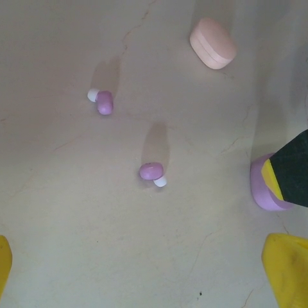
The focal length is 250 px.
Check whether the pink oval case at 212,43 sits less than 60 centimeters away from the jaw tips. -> Yes.
